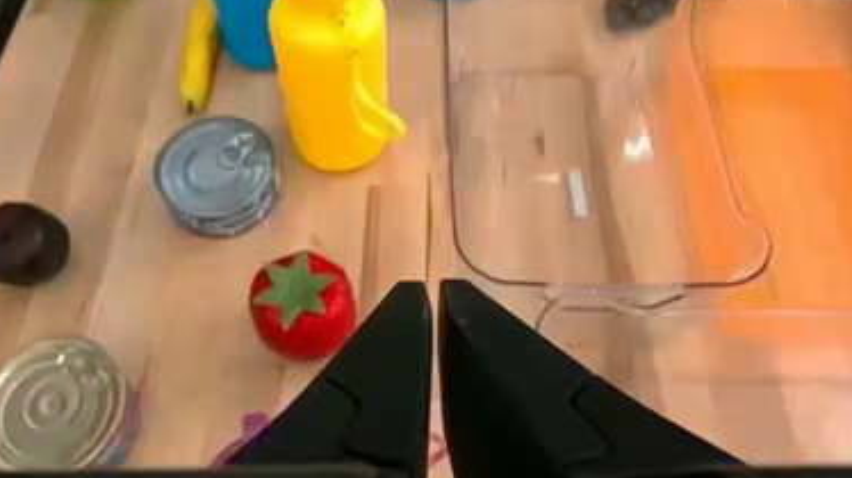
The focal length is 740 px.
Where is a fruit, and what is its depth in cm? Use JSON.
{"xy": [301, 294], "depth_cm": 43.0}
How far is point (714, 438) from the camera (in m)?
0.44
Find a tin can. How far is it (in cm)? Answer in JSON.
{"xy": [53, 419], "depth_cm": 41.3}
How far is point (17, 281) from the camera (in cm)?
47.6
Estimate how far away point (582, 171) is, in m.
0.54
